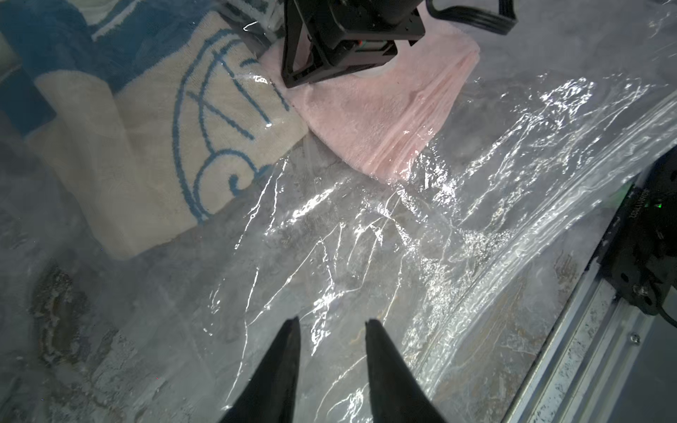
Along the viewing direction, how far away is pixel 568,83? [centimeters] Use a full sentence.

From the viewpoint of this photo, pixel 568,83 is 29.5 centimeters away.

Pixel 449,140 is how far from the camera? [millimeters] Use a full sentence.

The camera is separated from pixel 449,140 by 259 millimeters.

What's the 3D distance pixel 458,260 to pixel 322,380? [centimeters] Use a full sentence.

The actual distance between pixel 458,260 and pixel 322,380 is close to 17.0 centimeters.

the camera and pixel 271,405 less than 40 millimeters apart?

nope

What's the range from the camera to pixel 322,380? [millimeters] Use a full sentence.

The depth of pixel 322,380 is 211 millimeters.

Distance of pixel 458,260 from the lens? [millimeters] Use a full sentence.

From the viewpoint of this photo, pixel 458,260 is 244 millimeters away.

